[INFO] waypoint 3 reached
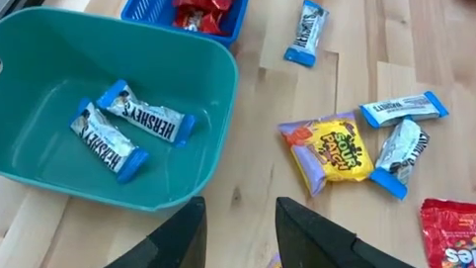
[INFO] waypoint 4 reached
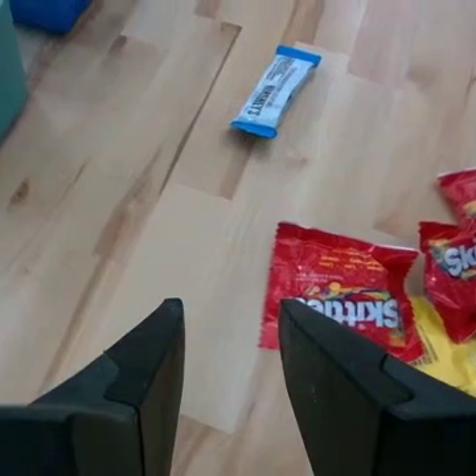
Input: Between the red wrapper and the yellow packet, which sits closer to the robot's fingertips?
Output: red wrapper
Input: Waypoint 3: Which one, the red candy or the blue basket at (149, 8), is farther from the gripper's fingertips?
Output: blue basket
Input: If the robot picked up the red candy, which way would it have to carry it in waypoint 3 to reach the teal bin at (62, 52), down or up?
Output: up
